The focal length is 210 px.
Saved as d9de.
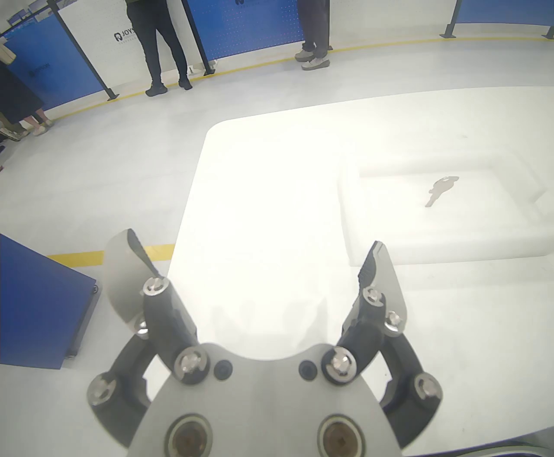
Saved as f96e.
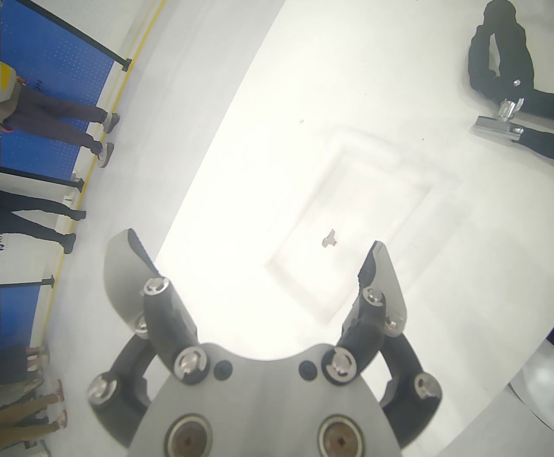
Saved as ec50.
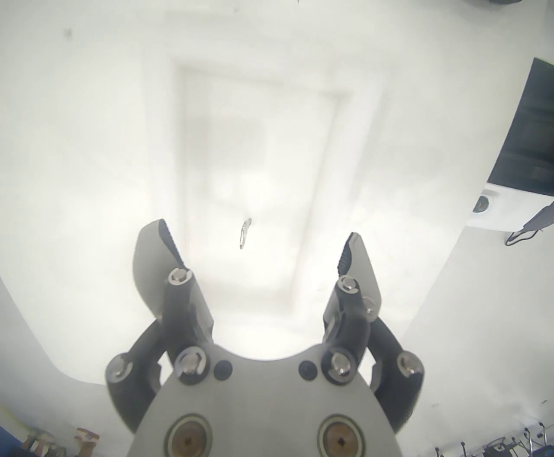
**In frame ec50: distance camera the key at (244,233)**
Estimated at 0.228 meters.

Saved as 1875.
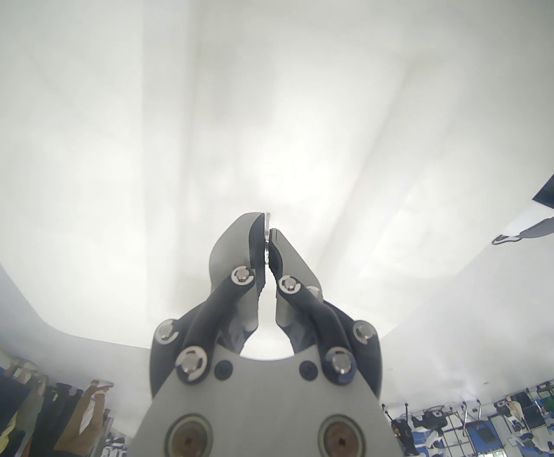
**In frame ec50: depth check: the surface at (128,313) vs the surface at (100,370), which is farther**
I'd go with the surface at (100,370).

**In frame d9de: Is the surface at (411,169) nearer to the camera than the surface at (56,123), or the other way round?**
Should be the surface at (411,169).

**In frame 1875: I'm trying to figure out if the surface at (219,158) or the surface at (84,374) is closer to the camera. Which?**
Looks like the surface at (219,158).

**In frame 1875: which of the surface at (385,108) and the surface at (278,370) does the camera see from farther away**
My answer is the surface at (385,108).

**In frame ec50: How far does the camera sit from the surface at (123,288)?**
Estimated at 0.261 meters.

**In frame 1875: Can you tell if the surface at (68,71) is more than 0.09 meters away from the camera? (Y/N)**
Y

